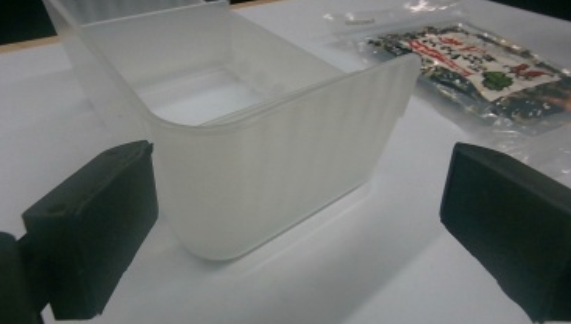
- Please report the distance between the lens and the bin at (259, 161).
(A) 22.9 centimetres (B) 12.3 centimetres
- B
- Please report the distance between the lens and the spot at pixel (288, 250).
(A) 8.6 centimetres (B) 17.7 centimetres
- B
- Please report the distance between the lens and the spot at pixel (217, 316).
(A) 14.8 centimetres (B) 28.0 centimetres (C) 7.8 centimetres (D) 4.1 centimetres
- A
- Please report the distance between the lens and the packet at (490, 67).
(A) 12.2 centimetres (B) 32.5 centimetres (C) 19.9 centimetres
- B
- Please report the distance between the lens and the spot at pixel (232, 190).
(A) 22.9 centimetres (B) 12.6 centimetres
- B
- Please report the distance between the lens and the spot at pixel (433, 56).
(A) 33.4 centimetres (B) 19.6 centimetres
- A
